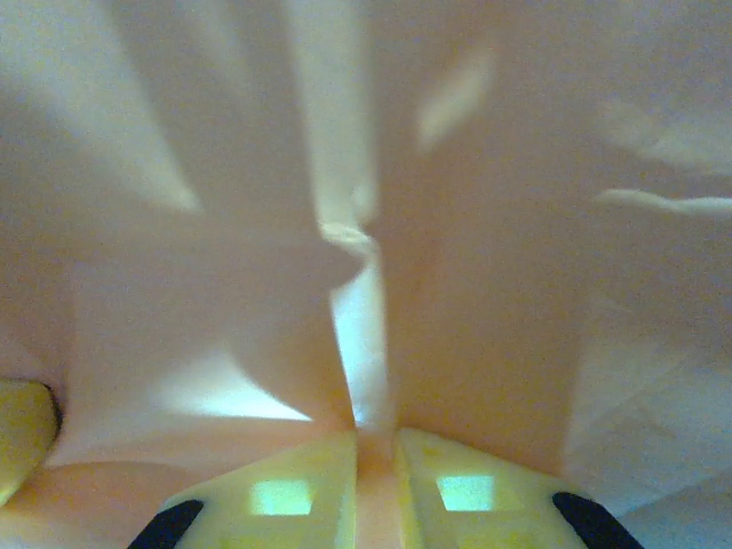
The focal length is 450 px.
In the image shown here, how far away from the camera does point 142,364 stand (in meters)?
0.10

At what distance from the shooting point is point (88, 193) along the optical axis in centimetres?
8.3

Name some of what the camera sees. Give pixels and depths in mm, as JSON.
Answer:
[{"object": "paper", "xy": [480, 286], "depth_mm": 73}]

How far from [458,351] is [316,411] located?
3.4 centimetres

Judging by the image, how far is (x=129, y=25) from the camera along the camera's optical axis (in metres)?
0.07

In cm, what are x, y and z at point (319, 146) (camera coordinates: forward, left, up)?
(7.6, 0.8, 2.2)

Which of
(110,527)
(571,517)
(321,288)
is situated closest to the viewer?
(571,517)

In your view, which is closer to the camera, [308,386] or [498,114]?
[498,114]

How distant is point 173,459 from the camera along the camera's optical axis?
0.10 meters

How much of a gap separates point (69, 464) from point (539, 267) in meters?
0.11

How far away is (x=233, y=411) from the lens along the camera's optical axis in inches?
3.86

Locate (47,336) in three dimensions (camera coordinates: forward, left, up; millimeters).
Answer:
(97, 71, -14)

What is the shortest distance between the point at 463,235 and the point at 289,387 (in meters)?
0.05

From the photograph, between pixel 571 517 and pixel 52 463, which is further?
pixel 52 463

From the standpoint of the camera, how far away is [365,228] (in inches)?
3.09

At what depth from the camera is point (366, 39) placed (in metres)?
0.07

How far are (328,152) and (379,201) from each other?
0.040ft

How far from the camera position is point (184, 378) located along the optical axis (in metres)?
0.10
